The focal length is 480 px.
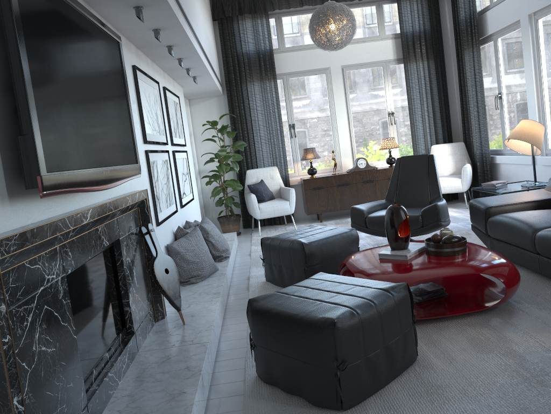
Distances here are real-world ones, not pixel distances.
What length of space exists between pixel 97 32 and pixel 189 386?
5.10 ft

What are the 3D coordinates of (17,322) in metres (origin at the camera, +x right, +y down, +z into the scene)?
(-0.70, 0.36, 1.30)

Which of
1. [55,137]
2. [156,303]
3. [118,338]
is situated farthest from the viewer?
[156,303]

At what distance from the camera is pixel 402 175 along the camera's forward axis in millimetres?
4627

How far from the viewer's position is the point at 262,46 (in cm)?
653

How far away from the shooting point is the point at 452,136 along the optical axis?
265 inches

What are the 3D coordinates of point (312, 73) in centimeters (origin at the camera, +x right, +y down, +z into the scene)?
(52, -160, 667)

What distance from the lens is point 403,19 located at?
258 inches

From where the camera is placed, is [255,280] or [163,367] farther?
[255,280]

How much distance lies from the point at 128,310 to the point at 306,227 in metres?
1.94

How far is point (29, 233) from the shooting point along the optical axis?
1340mm

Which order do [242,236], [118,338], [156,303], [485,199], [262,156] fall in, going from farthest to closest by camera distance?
[262,156] > [242,236] > [485,199] > [156,303] > [118,338]

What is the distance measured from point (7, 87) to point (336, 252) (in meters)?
2.54

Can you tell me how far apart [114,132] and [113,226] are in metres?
0.44

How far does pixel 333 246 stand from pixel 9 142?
247 centimetres

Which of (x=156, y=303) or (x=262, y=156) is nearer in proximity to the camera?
(x=156, y=303)

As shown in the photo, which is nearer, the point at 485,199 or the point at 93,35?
the point at 93,35

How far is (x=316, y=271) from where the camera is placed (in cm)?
342

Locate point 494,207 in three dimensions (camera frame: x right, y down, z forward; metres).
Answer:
(1.68, 0.15, 3.65)

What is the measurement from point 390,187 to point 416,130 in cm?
233

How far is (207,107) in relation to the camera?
6652 millimetres

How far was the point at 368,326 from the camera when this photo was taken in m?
1.94

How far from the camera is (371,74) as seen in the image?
22.1 ft
